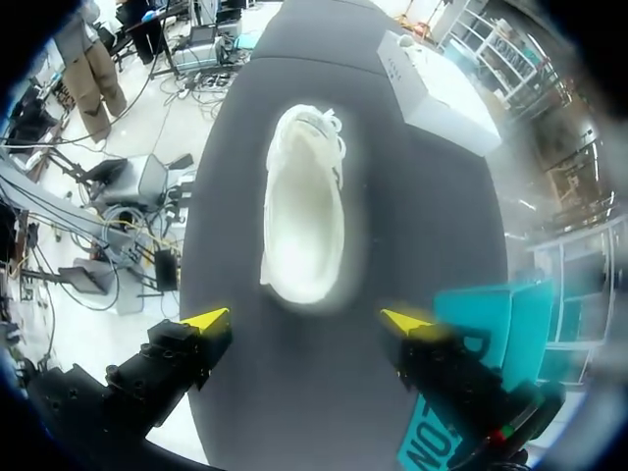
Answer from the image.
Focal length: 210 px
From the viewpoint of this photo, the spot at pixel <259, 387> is 23.6cm away.
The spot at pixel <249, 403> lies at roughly 22.7cm from the camera.
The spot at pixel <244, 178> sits 29.4cm from the camera.
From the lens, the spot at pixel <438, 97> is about 27.6cm away.
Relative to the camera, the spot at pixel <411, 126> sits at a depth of 36.9cm.
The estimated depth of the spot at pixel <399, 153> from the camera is 34.4cm.
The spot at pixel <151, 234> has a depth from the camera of 80.2cm.
